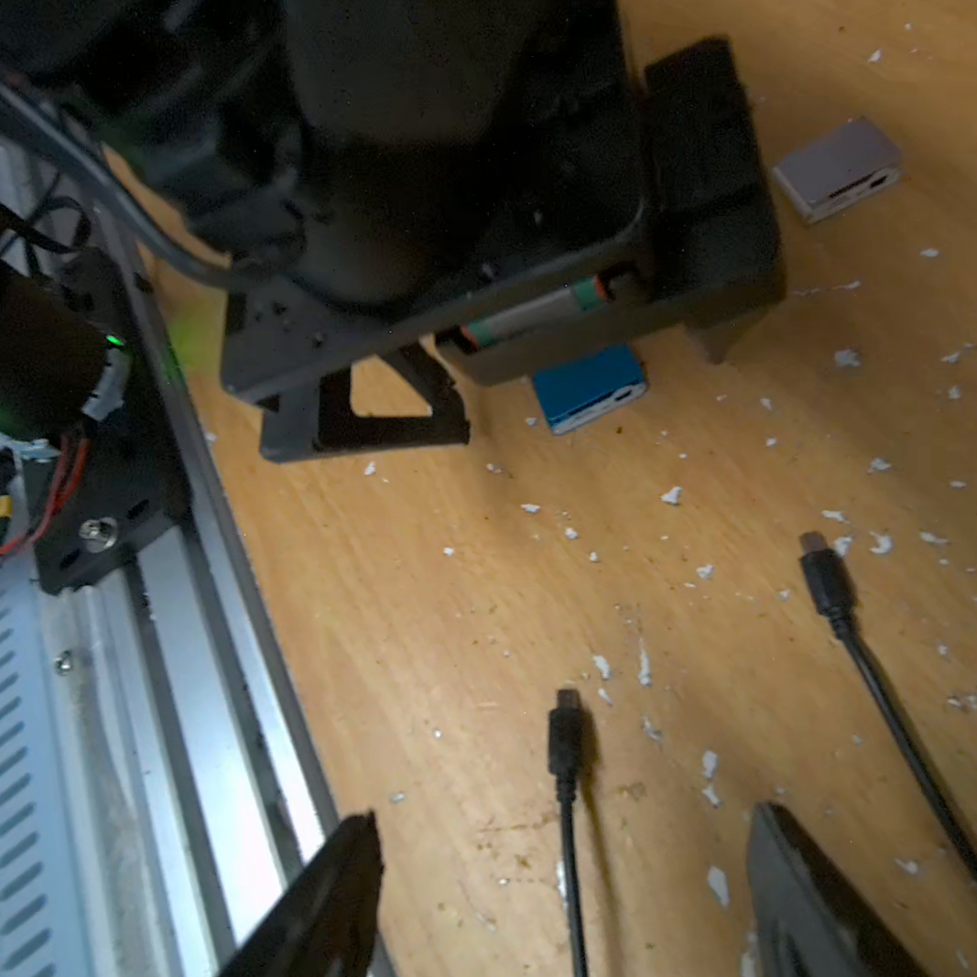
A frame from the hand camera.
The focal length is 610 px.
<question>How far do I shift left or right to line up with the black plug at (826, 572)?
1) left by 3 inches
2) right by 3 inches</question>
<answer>2</answer>
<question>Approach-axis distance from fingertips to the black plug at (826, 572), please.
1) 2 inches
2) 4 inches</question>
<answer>2</answer>
